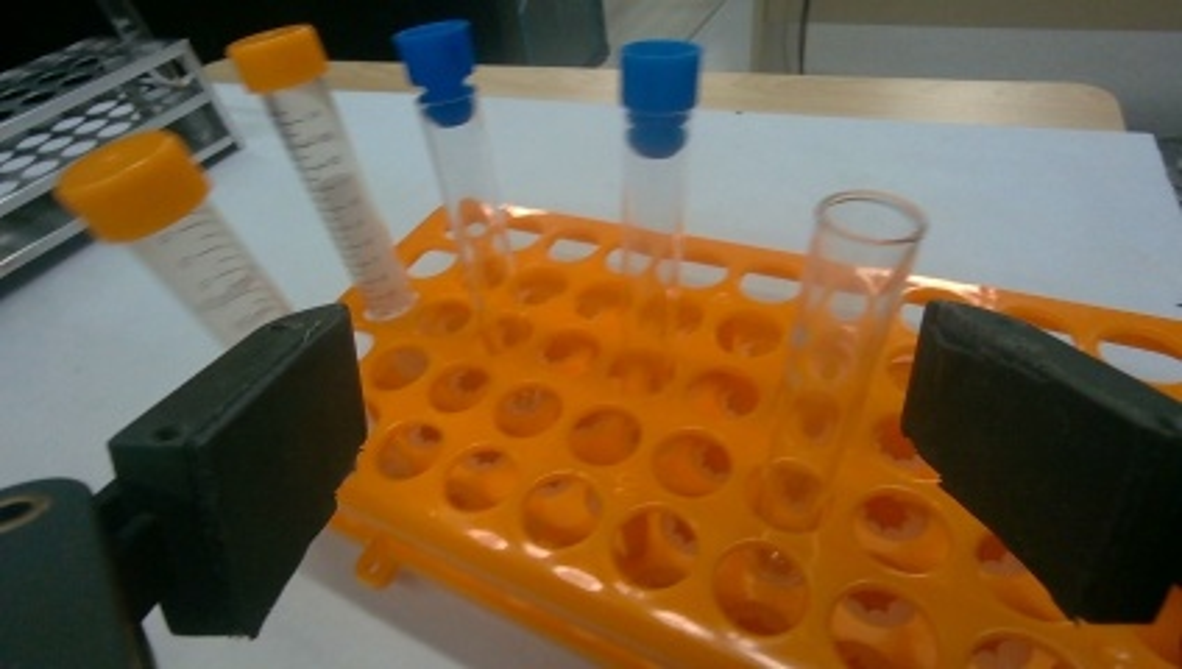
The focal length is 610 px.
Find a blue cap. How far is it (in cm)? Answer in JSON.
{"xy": [433, 45], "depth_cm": 13.1}
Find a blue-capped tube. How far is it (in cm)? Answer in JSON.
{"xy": [659, 62], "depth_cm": 11.3}
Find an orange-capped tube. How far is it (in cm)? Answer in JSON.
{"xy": [132, 188], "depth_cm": 10.2}
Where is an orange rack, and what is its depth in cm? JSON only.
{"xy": [553, 480], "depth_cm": 14.1}
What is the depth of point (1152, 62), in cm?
158.9
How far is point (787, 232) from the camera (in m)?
0.271
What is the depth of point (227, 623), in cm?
6.4
